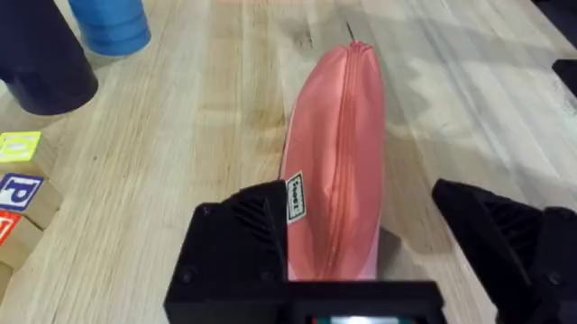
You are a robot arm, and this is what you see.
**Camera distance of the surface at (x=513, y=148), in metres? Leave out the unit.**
0.357

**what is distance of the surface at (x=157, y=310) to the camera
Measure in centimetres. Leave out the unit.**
23.0

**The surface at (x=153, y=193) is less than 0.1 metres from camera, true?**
No

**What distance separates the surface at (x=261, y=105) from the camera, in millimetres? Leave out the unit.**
358

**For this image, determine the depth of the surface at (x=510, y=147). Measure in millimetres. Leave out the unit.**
359

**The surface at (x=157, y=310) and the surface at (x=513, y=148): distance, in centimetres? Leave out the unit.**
38.0

